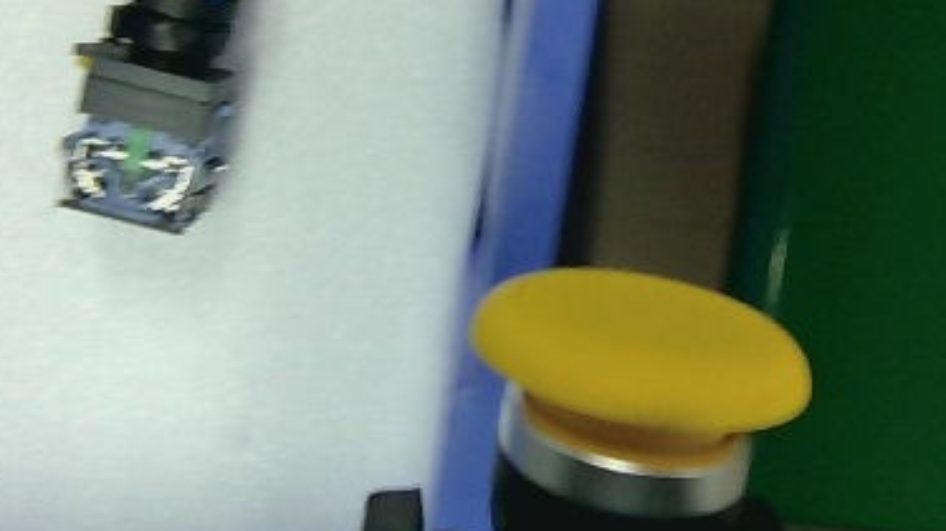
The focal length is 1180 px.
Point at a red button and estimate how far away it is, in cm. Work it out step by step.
Location: (163, 74)
Edges: (76, 53), (238, 83)
Size in pixels = √((238 − 76)² + (83 − 53)²) = 165 px
Real size ≈ 4.0 cm
Depth = focal length × real size ÷ size in pixels = 1180 × 4.0 ÷ 165 = 28.6 cm
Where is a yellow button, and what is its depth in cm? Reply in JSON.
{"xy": [641, 355], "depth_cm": 14.1}
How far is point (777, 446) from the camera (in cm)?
30.4
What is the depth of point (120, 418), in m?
0.334
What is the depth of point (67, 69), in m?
0.322
